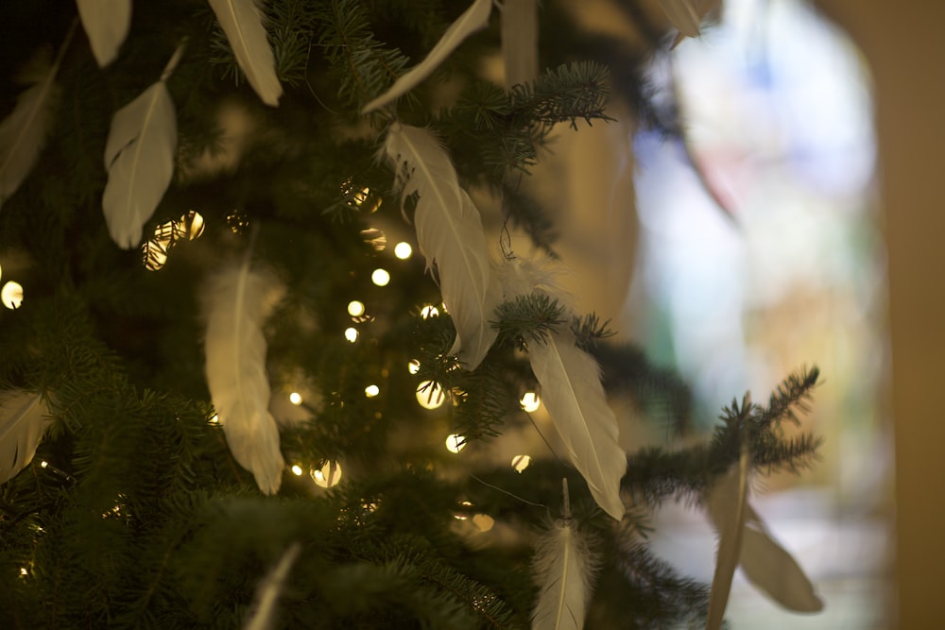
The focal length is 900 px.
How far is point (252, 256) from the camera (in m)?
0.523
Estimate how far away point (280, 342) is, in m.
0.536
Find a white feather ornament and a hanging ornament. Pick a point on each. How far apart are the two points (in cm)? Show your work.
White feather ornament: pixel (573, 393), depth ~ 46.8 cm
Hanging ornament: pixel (448, 236), depth ~ 45.8 cm
Difference in the image plane ~ 10.3 cm
Depth difference = 46.8 - 45.8 = 1.0 cm
Total distance = sqrt(difference in the image plane**2 + depth difference**2) = sqrt(10.3**2 + 1.0**2) = 10.3 cm
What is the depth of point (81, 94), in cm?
51.2
